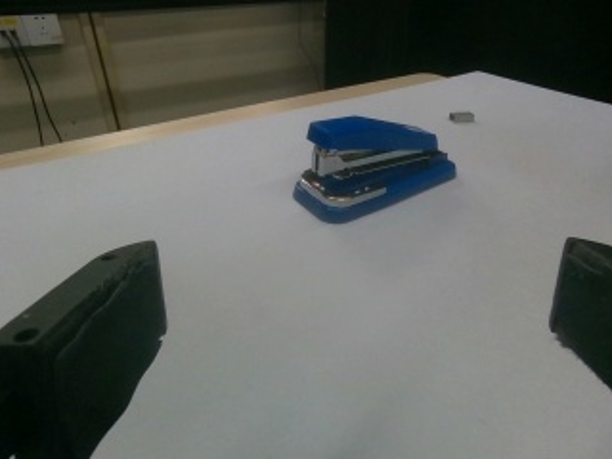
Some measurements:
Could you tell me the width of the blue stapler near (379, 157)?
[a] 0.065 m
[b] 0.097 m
a
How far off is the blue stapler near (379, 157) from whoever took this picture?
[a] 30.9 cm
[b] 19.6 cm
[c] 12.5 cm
a
